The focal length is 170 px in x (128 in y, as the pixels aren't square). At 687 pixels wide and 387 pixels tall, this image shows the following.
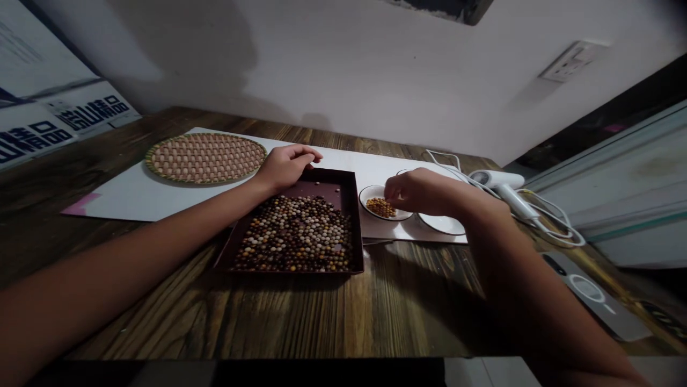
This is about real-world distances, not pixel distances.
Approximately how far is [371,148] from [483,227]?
46.8cm

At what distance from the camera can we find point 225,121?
52.5 cm

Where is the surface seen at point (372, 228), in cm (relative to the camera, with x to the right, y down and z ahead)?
(5.7, 8.8, 32.3)

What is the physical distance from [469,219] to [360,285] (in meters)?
0.195

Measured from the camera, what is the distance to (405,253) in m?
0.305

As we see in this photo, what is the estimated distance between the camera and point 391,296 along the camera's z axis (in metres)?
0.249

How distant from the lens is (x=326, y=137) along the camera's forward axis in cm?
57.2

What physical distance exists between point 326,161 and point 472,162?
57.7cm

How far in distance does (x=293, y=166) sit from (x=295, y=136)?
360 mm

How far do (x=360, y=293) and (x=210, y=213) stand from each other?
0.249 meters

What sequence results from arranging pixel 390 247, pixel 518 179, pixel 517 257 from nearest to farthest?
1. pixel 517 257
2. pixel 390 247
3. pixel 518 179

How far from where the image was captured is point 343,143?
0.566 metres

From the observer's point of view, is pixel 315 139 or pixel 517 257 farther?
pixel 315 139

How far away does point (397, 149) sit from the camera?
60.8 centimetres

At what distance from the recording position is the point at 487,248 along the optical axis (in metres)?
0.193

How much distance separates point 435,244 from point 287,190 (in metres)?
0.329

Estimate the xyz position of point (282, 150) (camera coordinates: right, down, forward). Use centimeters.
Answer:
(-9.2, -8.9, 25.8)

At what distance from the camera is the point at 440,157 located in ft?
2.080

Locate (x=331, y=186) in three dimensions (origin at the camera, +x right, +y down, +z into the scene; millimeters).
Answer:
(-24, -22, 381)

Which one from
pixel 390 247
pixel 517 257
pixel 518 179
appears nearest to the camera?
pixel 517 257

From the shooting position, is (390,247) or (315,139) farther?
(315,139)

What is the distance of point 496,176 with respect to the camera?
0.467m
